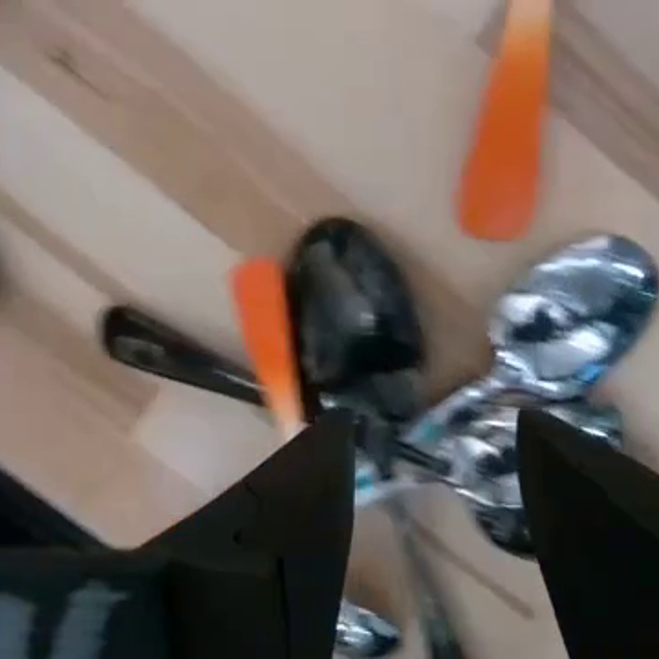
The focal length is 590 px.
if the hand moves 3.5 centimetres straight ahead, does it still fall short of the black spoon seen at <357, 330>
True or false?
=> True
